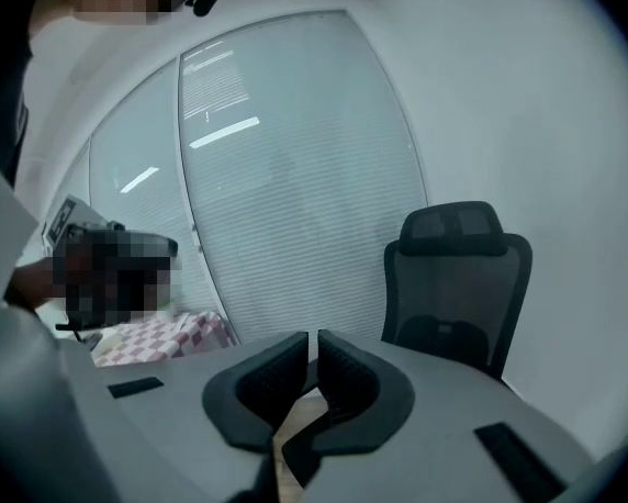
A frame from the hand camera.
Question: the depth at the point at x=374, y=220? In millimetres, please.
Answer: 694 mm

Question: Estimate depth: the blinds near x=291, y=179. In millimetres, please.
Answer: 662 mm

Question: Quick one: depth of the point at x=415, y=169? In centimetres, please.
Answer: 65 cm

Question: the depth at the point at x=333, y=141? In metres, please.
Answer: 0.63 m

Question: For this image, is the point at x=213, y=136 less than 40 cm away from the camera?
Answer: No

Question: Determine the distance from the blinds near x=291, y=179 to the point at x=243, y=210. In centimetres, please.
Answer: 25 cm

